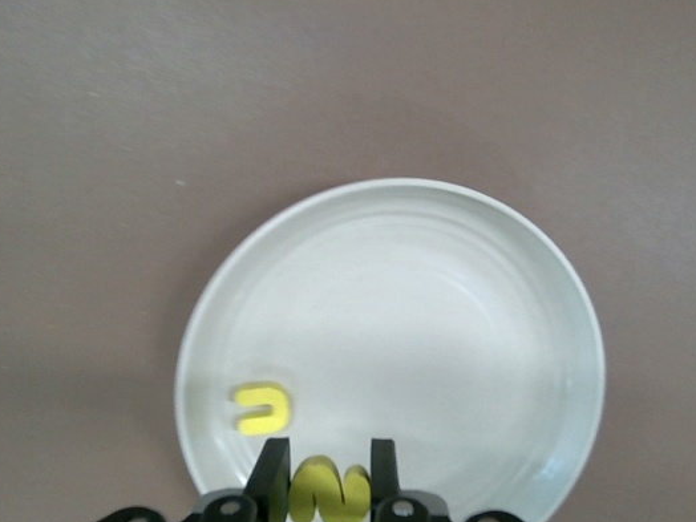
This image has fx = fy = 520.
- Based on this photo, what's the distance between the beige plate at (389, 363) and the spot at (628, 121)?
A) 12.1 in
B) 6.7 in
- B)
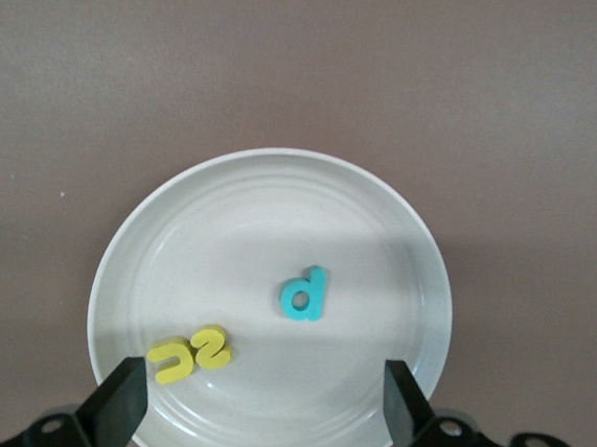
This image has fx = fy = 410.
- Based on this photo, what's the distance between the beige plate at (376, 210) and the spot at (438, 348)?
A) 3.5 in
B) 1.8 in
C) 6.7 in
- A)
